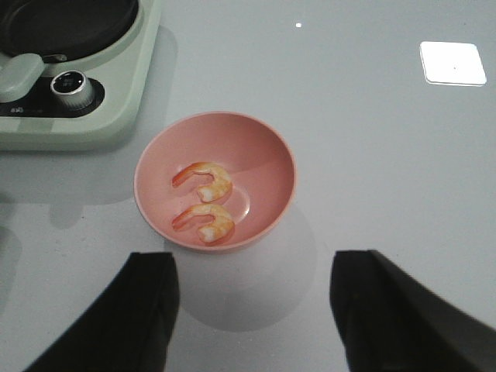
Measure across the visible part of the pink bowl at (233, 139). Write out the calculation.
Actual size: about 13.0 cm
Edge pixels: (182, 245), (247, 116)
Size in pixels = sqrt((247 - 182)^2 + (245 - 116)^2) = 144 px
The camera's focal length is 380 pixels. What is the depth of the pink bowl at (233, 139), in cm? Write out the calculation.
Distance from the camera = focal length * actual size / size in pixels = 380 * 13.0 / 144 = 34.3 cm
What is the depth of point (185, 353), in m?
0.302
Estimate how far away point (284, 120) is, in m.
0.423
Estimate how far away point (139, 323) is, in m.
0.082
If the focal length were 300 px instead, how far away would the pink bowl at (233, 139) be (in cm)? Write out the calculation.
Distance from the camera = focal length * actual size / size in pixels = 300 * 13.0 / 144 = 27.1 cm
